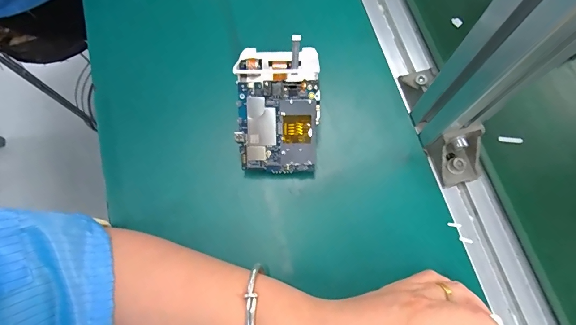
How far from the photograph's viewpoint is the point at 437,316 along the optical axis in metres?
0.217

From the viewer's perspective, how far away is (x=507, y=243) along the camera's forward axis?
0.293 meters

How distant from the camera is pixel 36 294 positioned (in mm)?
212

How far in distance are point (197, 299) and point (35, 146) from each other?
134.9 centimetres

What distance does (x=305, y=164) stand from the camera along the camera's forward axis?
0.305 metres

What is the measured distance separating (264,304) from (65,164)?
141.7 cm

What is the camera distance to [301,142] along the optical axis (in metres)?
0.297

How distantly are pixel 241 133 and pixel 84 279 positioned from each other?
0.157 m

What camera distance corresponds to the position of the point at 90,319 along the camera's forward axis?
0.217 metres

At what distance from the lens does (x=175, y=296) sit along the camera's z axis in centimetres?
23.1

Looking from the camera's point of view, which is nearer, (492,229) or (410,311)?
(410,311)

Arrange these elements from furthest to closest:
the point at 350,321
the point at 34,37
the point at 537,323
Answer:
1. the point at 34,37
2. the point at 537,323
3. the point at 350,321

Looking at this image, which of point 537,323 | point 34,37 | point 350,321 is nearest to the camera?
point 350,321

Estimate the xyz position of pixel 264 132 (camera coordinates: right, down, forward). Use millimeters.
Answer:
(-21, -27, 301)

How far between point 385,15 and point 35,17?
2.089ft

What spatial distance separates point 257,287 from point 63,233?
134 millimetres

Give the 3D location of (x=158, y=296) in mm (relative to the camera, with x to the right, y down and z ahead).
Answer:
(-88, 91, 230)

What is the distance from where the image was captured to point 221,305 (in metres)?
0.229

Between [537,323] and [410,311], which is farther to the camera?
[537,323]

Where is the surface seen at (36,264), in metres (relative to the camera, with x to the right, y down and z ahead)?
(-0.161, 0.065, 0.216)

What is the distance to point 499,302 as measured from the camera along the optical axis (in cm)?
28.8

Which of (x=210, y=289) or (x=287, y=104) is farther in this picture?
(x=287, y=104)
